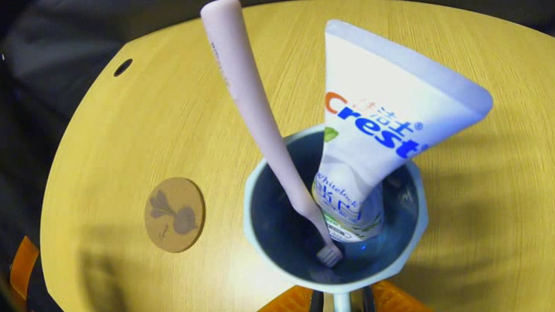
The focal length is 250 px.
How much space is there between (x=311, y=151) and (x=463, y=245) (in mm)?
154

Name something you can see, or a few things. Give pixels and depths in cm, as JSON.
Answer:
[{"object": "toothbrush", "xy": [248, 97], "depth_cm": 8.3}, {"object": "coaster", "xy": [175, 214], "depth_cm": 23.1}, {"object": "cup", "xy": [260, 198], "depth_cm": 11.1}, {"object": "toothpaste", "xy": [387, 120], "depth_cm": 5.7}]

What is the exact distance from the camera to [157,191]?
24.9 cm

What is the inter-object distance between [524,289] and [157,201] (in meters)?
0.375

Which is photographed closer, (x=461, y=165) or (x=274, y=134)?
(x=274, y=134)

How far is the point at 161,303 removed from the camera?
0.198 metres

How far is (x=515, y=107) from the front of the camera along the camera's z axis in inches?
6.97

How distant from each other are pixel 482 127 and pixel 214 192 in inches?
10.75

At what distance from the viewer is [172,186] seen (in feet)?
0.804

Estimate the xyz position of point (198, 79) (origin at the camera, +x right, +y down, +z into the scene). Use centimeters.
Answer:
(-11.3, -11.6, 31.4)

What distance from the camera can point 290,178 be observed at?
0.106 m

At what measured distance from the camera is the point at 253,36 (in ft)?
1.085

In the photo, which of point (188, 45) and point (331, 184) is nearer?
point (331, 184)

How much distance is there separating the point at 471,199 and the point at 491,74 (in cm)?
19.3

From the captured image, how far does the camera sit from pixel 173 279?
0.206 metres

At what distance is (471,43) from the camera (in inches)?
9.23

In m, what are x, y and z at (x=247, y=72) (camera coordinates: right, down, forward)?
(-0.011, -0.031, 0.077)
